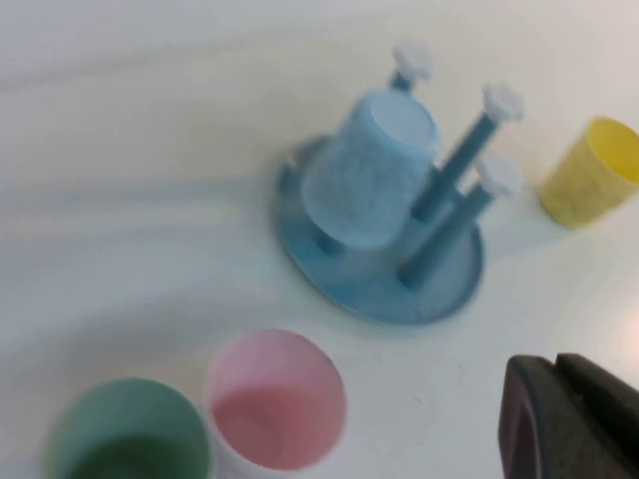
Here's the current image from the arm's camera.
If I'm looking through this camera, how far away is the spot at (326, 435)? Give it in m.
Around 0.344 metres.
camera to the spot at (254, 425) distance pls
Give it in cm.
It's roughly 39.4 centimetres from the lens.
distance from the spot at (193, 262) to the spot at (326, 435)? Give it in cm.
Estimated: 19.5 centimetres.
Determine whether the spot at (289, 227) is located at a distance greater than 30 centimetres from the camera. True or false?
true
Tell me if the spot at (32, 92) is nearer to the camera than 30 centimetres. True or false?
false
